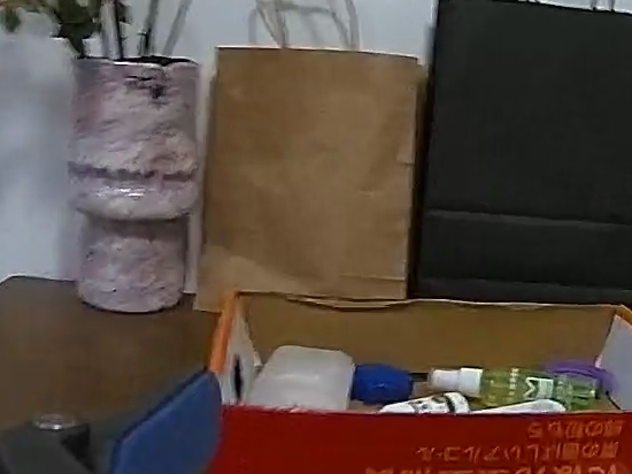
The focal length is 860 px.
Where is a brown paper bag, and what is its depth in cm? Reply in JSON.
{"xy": [311, 137], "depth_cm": 82.4}
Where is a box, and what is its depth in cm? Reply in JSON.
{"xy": [279, 459], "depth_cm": 45.3}
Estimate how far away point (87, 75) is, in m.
0.743
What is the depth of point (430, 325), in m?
0.695
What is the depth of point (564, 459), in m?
0.484
